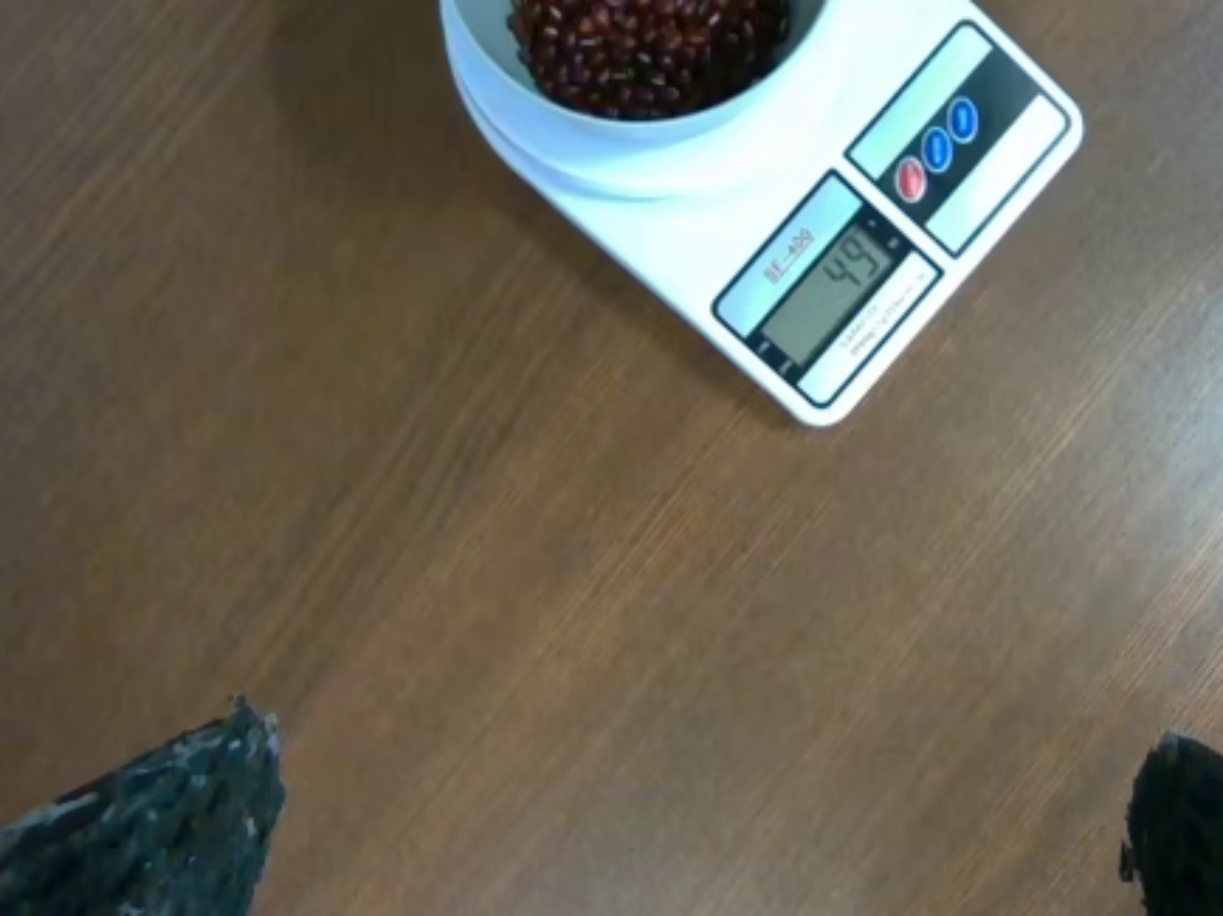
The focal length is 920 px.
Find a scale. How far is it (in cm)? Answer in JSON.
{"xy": [804, 224], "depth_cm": 32.6}
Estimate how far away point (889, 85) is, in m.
0.327
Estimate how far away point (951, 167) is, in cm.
33.0
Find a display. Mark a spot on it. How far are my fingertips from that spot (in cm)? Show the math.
Where the fingertips would meet: pixel (711, 779), depth ≈ 9.5 cm
Display: pixel (852, 266), depth ≈ 32.9 cm
Ahead = object depth - fingertip depth = 32.9 - 9.5 = 23.4 cm
Right of the fingertips ≈ 4.8 cm
Down from the fingertips ≈ -10.2 cm
Distance = √(ahead² + right² + down²) = √(23.4² + 4.8² + (-10.2)²) = 26.0 cm
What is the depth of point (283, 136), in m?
0.353
